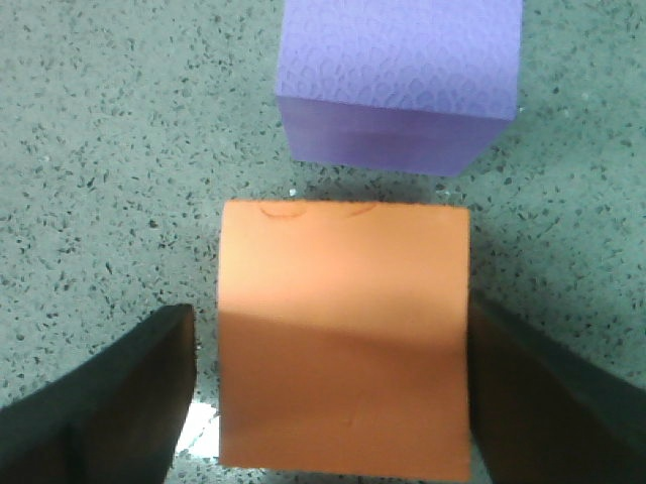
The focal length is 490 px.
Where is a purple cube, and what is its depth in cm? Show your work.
Position in the image: (391, 85)
Endpoints: (276, 87), (516, 87)
Apparent span = 516 − 276 = 240 px
True span ≈ 6.0 cm
Depth = focal length × true span ÷ apparent span = 490 × 6.0 ÷ 240 = 12.2 cm
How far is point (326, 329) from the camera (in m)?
0.12
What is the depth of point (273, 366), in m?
0.11
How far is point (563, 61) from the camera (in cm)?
18.7
